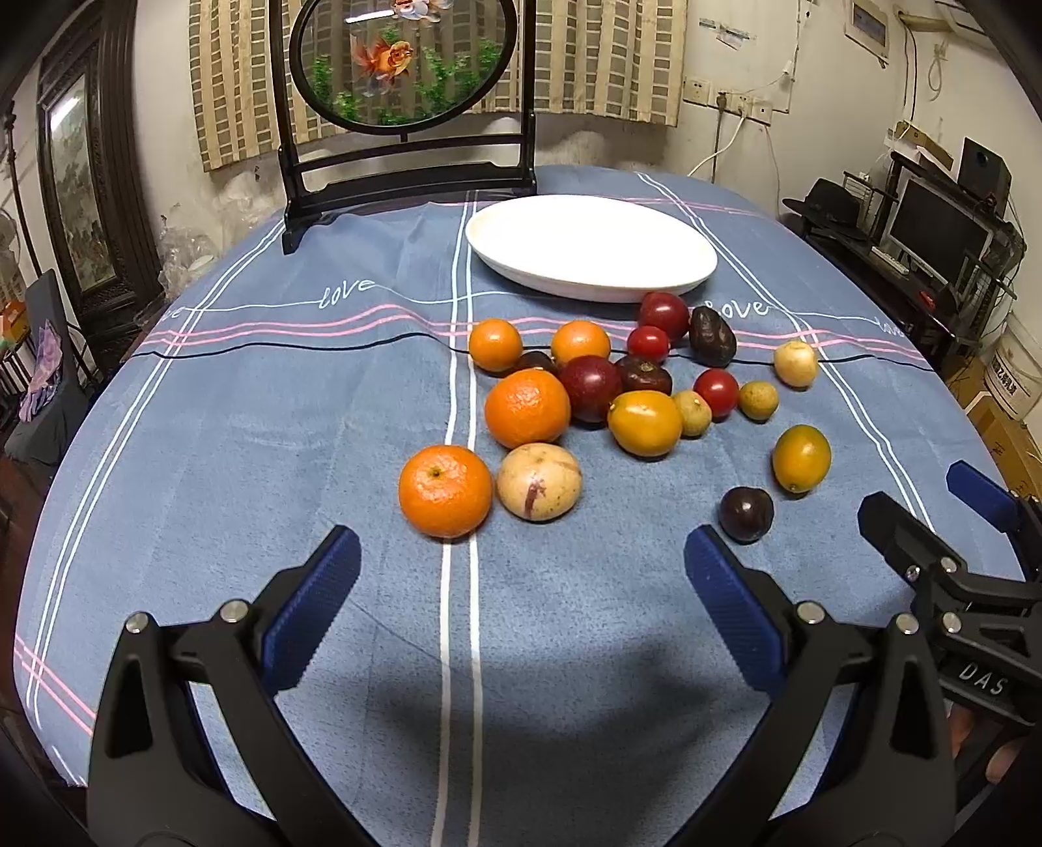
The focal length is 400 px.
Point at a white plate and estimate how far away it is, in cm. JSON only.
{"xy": [566, 245], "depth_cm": 40.5}
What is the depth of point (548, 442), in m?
0.21
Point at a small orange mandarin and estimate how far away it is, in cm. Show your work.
Position in the image: (447, 483)
Opposite edges: (399, 489), (492, 494)
Apparent size = √((492 - 399)² + (494 - 489)²) = 93 px
Real size ≈ 4.3 cm
Depth = focal length · real size / apparent size = 400 · 4.3 / 93 = 18.5 cm
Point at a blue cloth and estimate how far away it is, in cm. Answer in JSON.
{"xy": [208, 472], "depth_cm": 20.2}
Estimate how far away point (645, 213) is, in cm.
43.5
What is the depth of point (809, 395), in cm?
25.7
